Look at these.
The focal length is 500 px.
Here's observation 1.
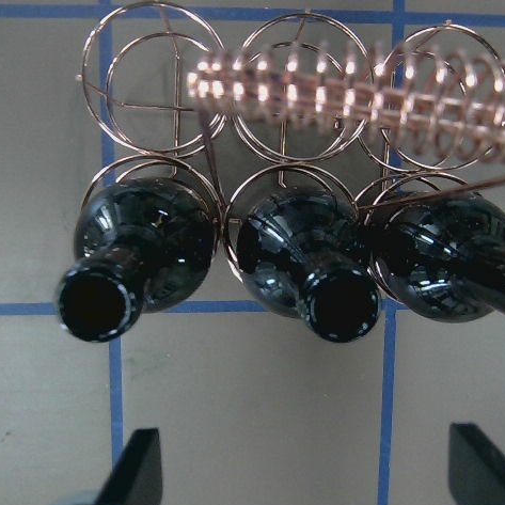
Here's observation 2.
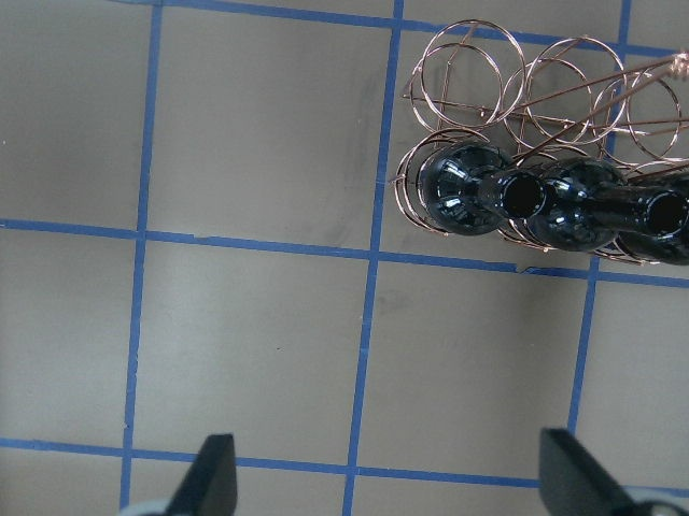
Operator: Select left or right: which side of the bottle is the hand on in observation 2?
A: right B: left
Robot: B
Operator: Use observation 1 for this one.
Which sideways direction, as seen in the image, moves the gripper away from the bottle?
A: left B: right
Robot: B
